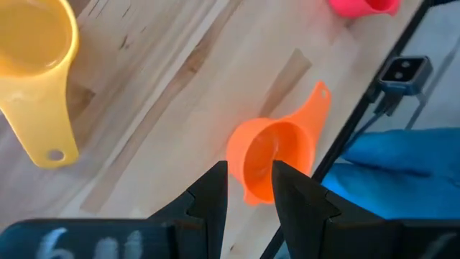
Out of the yellow measuring cup near (39, 29) and the orange cup near (267, 139), which is farther from where the gripper's fingertips are? Answer: yellow measuring cup
The orange cup near (267, 139) doesn't move. Which way, right or left, does the handle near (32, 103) need to travel in the image to reach it? Answer: right
to bring the handle to the orange cup near (267, 139), closer to camera or farther from camera? Answer: farther
Gripper should back off from the handle. Down or up in the image? Answer: down
